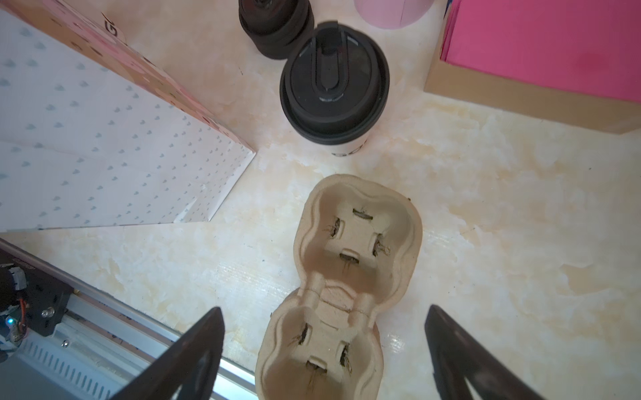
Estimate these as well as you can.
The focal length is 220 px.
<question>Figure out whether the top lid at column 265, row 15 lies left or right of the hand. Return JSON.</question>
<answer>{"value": "left"}</answer>
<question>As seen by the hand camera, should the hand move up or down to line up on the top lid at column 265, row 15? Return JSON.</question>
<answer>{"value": "up"}</answer>
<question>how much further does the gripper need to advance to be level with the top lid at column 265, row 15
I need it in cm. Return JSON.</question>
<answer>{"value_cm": 25.7}</answer>
